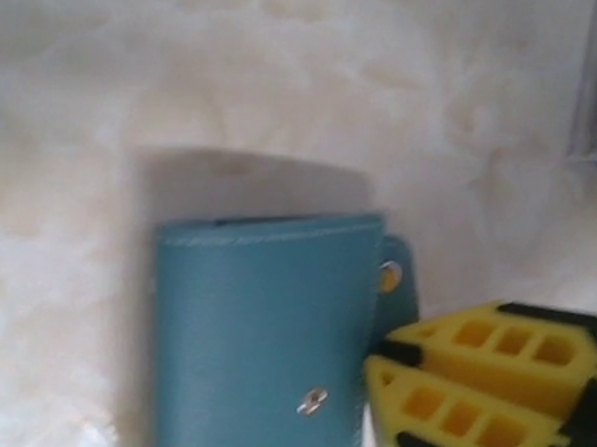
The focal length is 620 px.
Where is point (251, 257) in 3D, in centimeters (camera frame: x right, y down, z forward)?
(-1.2, 0.8, 15.3)

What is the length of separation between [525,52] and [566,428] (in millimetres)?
133

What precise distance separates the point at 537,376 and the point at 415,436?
0.03 m

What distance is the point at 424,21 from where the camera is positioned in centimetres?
19.6

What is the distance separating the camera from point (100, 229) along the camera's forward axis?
0.15 meters

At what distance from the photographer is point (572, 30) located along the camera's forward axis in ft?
0.76

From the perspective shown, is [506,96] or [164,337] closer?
[164,337]

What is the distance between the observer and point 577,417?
0.15 metres

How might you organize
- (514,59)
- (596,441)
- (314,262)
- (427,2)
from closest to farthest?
(596,441) < (314,262) < (427,2) < (514,59)

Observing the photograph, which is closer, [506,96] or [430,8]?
[430,8]

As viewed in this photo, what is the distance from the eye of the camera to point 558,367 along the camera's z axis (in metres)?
0.16

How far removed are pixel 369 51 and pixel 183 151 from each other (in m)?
0.07

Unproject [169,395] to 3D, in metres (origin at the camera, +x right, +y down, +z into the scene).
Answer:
(-0.032, 0.043, 0.152)

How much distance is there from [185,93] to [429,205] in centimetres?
9.3

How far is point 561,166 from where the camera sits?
243mm

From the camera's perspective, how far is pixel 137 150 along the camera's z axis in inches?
6.10

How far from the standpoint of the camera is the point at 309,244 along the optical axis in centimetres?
16.3

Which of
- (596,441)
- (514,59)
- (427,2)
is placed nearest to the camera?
(596,441)

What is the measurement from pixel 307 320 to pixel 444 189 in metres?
0.07

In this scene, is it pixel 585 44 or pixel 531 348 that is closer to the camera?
pixel 531 348

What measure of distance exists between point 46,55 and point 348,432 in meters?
0.14

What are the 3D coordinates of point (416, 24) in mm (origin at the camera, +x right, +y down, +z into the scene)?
(36, -60, 194)

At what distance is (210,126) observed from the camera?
0.539 feet
